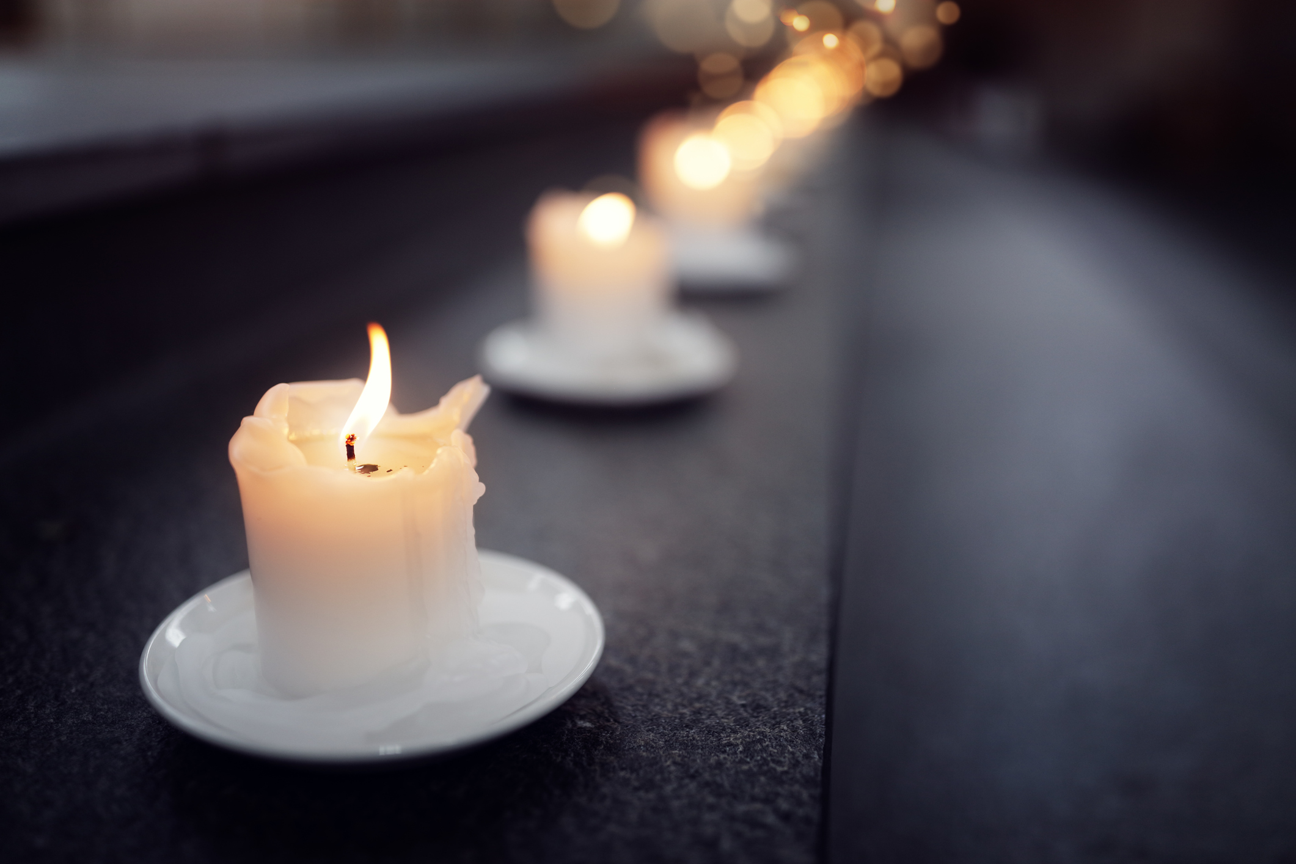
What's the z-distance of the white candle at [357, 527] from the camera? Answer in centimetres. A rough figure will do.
approx. 36 centimetres
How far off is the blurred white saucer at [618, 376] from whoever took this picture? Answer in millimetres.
approx. 689 millimetres
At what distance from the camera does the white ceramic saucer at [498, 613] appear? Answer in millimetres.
approx. 417 millimetres
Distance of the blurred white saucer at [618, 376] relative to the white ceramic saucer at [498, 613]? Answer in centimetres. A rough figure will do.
approx. 28 centimetres
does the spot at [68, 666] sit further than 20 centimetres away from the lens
yes
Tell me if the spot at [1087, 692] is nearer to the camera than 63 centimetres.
no
